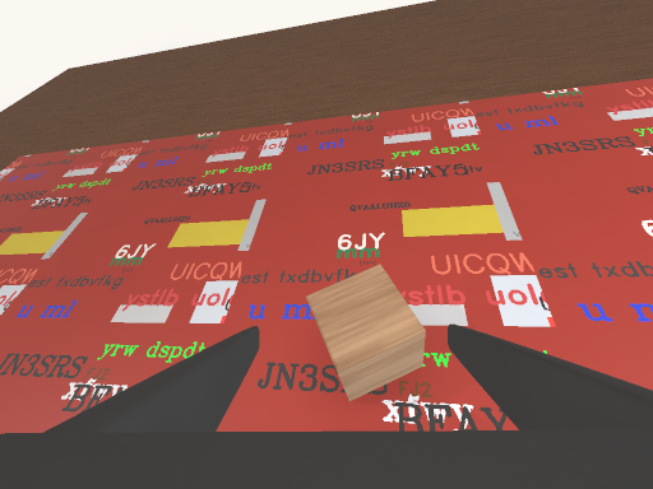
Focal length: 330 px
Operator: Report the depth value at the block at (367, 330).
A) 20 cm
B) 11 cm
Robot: A
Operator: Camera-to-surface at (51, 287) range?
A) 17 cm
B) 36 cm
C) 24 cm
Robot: B
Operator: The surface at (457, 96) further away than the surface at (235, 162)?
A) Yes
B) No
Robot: A
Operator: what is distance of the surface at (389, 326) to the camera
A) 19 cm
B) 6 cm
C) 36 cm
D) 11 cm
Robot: A
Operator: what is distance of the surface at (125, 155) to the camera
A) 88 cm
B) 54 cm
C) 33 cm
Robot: B
